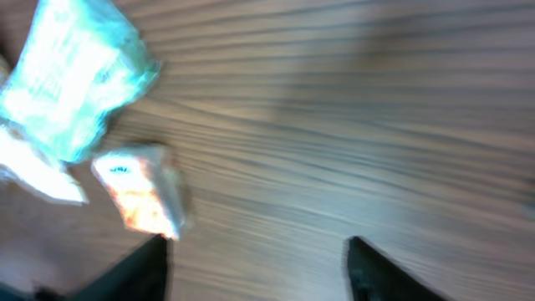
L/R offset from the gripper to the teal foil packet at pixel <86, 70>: Left 0.112 m
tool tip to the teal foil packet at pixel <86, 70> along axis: 0.100 m
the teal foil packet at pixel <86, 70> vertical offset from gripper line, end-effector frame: Up 0.046 m
